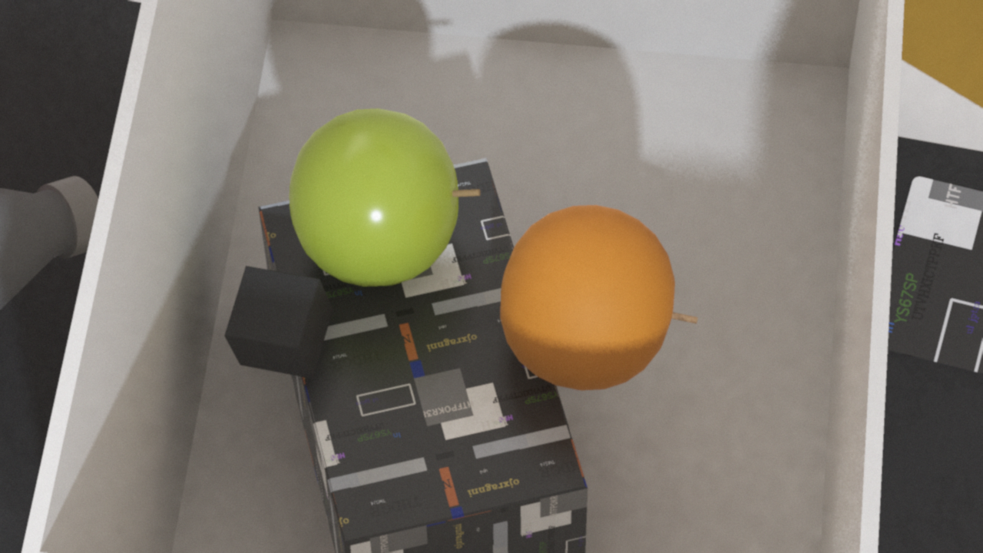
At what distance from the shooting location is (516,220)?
1.236 metres

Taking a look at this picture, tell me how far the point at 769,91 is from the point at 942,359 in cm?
14.6

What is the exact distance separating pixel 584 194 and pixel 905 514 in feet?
0.633

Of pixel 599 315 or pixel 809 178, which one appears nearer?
pixel 599 315

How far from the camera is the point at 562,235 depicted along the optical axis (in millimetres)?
1079

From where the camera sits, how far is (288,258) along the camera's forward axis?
1.148 m

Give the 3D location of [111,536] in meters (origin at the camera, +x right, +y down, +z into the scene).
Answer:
(-0.131, 0.090, 1.029)

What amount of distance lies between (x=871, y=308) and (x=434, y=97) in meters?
0.350

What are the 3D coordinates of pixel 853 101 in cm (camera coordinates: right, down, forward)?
(14.7, -7.1, 120.9)

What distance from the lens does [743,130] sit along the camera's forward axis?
125.8cm

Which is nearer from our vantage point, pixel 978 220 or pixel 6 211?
pixel 6 211

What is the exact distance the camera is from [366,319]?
113.3cm

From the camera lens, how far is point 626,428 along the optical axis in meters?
1.183

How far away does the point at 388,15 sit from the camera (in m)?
1.281

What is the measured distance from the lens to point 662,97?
4.161ft

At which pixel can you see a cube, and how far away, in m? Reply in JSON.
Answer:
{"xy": [279, 322], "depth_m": 1.099}

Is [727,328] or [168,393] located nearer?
[168,393]
